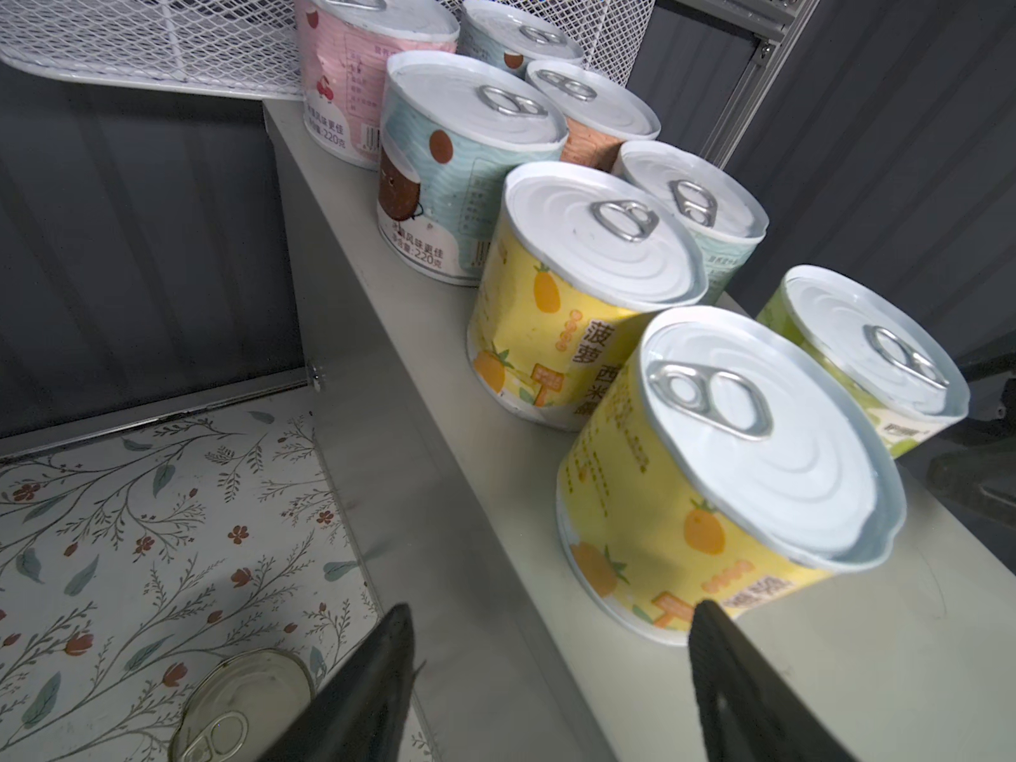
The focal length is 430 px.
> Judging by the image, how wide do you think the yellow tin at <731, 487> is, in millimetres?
94 millimeters
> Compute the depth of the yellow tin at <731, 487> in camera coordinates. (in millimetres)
93 millimeters
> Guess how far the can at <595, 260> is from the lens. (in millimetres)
132 millimeters
